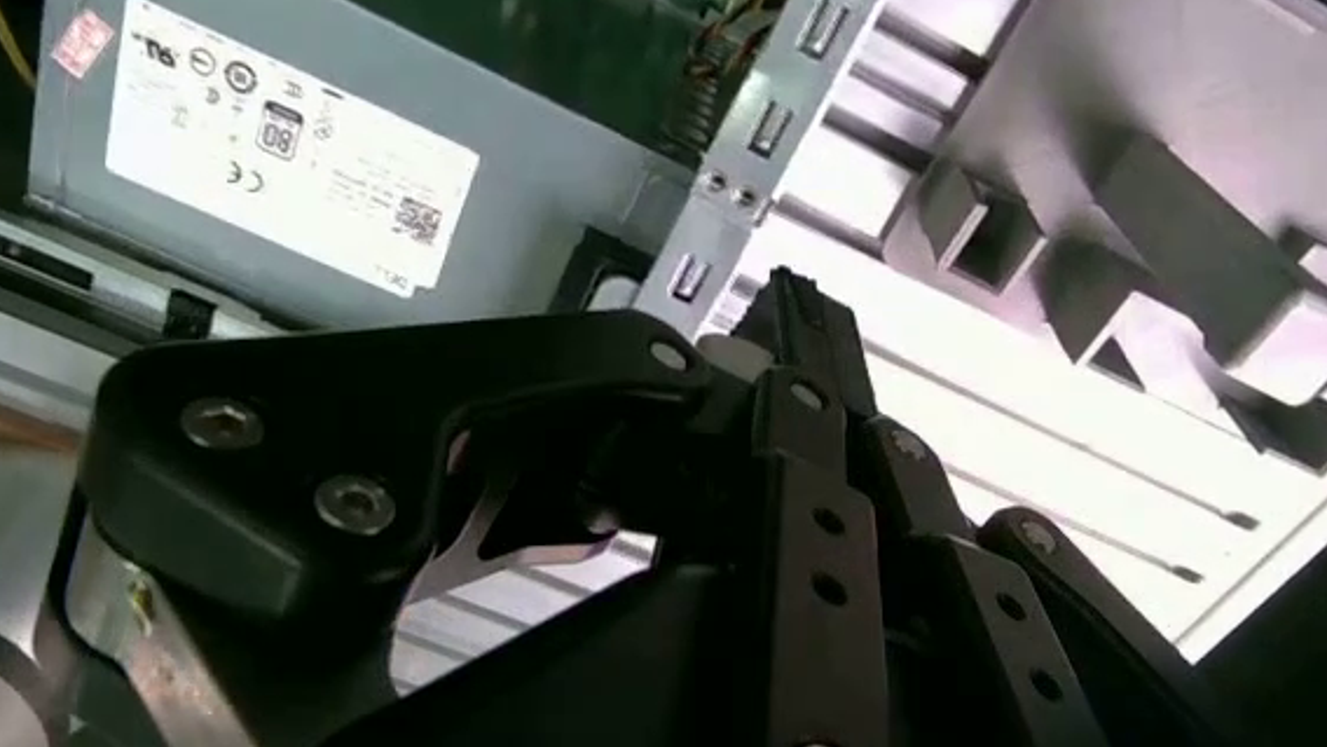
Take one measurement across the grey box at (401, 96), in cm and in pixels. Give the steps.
Actual span ≈ 13.6 cm
Endpoints: (39, 62), (664, 121)
Span in the image = √((664 - 39)² + (121 - 62)²) = 628 px
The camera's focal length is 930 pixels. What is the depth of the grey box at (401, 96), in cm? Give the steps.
Depth = focal length × actual span / span in the image = 930 × 13.6 / 628 = 20.1 cm
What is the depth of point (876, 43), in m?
0.339
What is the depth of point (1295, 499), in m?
0.441
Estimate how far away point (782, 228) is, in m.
0.378
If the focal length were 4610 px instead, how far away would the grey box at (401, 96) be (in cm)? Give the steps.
Depth = focal length × actual span / span in the image = 4610 × 13.6 / 628 = 99.8 cm
